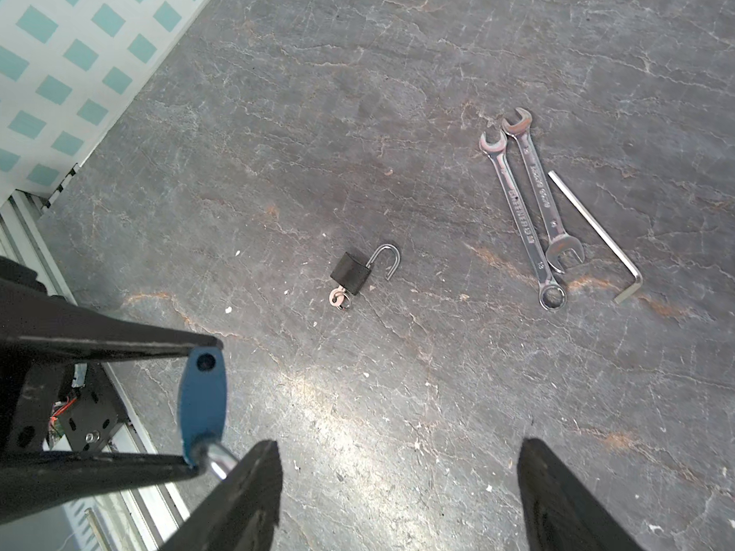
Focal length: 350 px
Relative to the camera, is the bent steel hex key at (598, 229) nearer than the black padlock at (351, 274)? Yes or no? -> Yes.
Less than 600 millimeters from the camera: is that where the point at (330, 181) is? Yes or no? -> Yes.
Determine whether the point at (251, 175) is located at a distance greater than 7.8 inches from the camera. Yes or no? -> Yes.
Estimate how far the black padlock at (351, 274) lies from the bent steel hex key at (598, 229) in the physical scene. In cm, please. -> It comes to 22.0 centimeters.
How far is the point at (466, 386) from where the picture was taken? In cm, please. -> 29.6 centimeters, roughly.
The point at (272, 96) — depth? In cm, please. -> About 43.3 centimeters from the camera.
